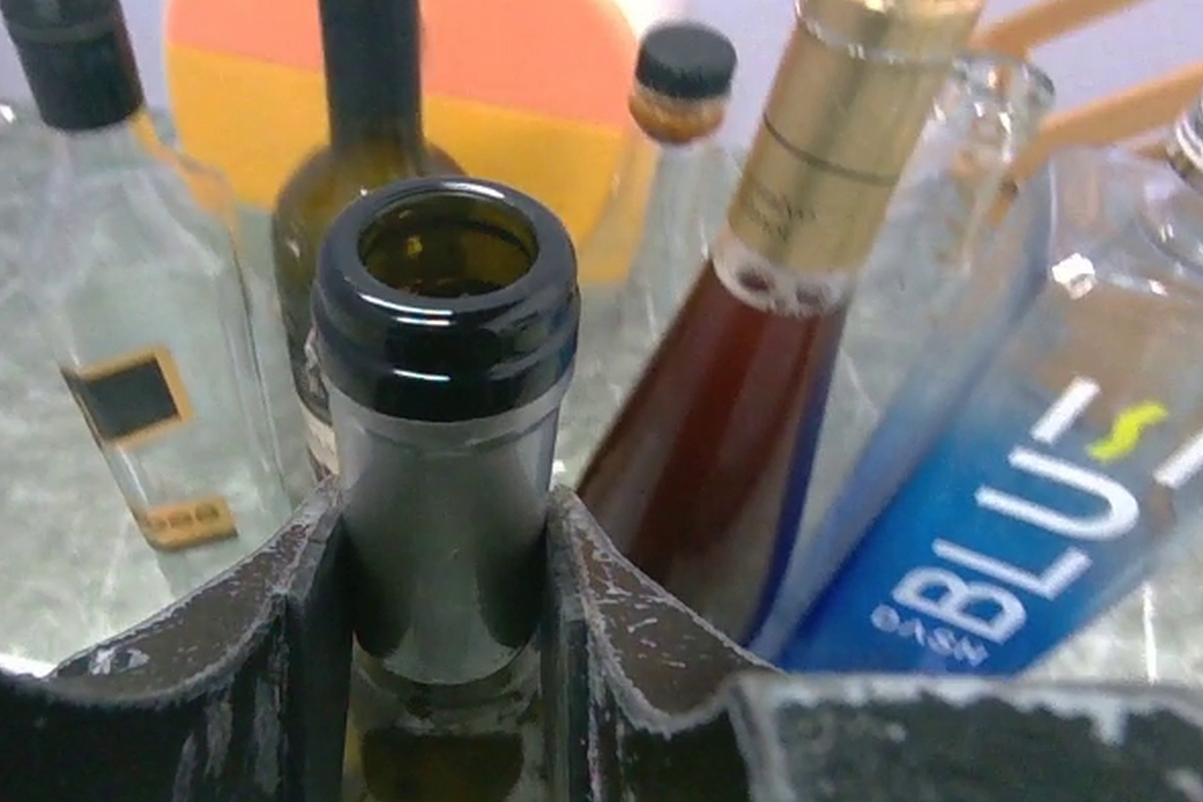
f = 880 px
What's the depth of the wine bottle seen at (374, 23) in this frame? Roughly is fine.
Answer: ~23 cm
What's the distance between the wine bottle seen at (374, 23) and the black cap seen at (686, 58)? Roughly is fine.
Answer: ~9 cm
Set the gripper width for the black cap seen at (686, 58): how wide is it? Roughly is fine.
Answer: ~3 cm
